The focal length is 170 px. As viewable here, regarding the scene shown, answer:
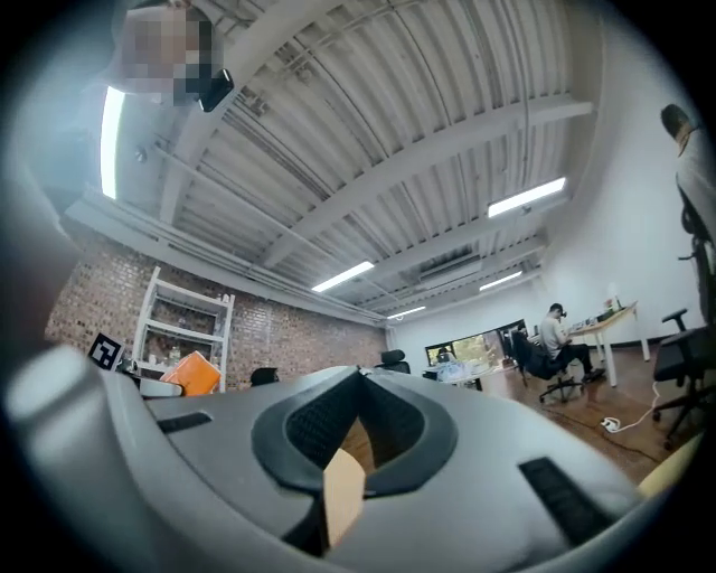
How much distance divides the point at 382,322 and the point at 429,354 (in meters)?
1.877

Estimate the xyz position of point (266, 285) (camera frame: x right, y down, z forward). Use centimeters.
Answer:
(-168.3, 2.5, 288.3)

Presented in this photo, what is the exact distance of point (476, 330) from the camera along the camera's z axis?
14.373ft

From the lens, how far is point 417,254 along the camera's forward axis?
2.823 metres

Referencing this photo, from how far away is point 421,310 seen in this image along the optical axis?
5.132 meters

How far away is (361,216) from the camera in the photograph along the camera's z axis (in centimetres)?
220.3

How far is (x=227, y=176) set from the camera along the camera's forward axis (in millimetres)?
1379

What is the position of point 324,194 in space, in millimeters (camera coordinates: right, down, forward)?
(-398, -1061, 1835)

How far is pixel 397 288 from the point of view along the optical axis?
445.6 cm

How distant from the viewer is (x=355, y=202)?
64.63 inches

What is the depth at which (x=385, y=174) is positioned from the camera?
4.880ft

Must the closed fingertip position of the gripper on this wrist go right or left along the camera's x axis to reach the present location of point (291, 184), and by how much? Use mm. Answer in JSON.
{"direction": "left", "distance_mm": 738}

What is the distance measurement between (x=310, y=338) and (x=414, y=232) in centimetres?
281.2

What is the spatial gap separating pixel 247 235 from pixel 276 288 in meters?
1.166

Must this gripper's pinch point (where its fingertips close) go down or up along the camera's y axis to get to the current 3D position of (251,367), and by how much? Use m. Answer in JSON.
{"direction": "down", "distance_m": 1.193}

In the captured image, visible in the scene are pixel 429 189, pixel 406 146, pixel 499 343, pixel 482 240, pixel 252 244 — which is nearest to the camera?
pixel 406 146

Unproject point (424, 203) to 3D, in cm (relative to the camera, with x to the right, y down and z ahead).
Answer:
(87.8, -109.2, 206.7)

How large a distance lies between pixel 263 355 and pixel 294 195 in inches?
94.04

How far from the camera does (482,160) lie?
1.481 metres

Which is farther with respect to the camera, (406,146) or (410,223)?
(410,223)

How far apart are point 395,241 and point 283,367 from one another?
9.400 feet

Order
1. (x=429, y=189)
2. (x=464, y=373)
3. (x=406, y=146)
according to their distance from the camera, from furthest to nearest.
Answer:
(x=429, y=189), (x=464, y=373), (x=406, y=146)

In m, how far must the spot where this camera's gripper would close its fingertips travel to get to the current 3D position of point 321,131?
1.838

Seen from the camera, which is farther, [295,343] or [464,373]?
[295,343]

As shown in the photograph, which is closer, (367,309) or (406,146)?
(406,146)

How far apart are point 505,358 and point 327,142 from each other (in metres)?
6.294

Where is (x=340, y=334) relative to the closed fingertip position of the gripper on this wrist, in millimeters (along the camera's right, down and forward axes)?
(-456, 1202, 4082)
